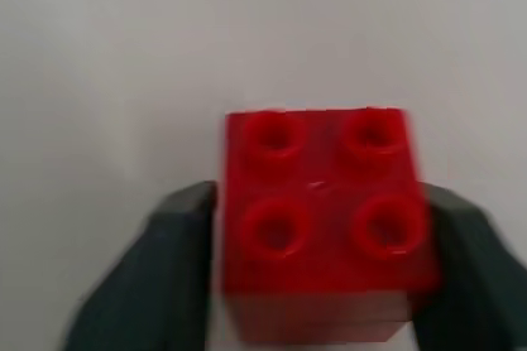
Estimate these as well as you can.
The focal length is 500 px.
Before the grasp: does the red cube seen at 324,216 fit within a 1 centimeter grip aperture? no
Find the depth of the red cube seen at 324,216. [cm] I'd say 7.8 centimeters.
